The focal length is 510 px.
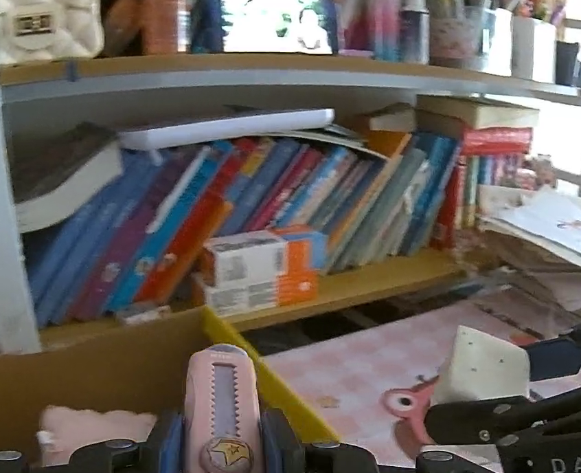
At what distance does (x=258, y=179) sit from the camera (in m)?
0.607

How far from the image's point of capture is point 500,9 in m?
0.610

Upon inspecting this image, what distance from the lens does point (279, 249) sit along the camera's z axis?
578 mm

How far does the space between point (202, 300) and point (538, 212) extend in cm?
53.7

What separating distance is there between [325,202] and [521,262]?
1.013 feet

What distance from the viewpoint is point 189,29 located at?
0.514 m

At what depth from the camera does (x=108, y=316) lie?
550mm

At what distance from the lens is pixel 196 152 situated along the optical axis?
0.559m

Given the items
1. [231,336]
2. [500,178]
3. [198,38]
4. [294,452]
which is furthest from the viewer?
[500,178]

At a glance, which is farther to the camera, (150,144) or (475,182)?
(475,182)

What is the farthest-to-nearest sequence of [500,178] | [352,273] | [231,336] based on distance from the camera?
[500,178] > [352,273] > [231,336]

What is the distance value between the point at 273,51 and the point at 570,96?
0.597 metres

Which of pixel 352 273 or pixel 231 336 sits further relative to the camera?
pixel 352 273

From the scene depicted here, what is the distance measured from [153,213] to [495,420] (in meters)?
0.453

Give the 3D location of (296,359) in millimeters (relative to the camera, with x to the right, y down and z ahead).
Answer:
(8, 137, 560)

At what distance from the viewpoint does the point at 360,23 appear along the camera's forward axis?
610mm

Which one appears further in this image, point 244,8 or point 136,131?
point 244,8

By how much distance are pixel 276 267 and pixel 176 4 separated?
0.998 ft

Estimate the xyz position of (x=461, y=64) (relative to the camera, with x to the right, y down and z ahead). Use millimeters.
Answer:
(228, -228, 624)

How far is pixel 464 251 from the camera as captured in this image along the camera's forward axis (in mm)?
762

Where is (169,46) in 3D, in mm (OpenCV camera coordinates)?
(-110, -184, 458)

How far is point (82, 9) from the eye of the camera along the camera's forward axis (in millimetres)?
392

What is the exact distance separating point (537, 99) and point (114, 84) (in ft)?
2.508
